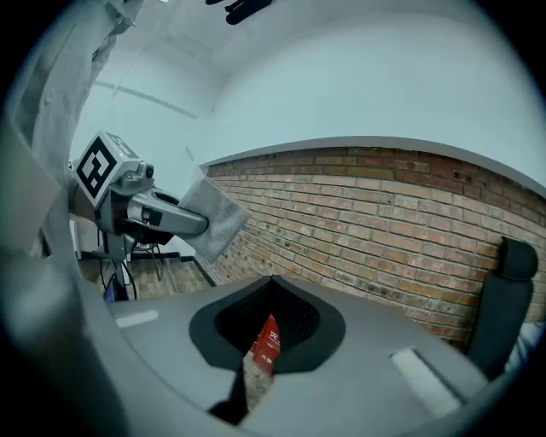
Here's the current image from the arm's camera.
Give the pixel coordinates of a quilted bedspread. No quilted bedspread in view, so I can't say.
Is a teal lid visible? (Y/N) N
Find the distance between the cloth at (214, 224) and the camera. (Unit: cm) Approx. 17.4cm
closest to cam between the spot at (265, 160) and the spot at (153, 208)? The spot at (153, 208)
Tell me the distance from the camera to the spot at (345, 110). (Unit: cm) Approx. 47.5cm
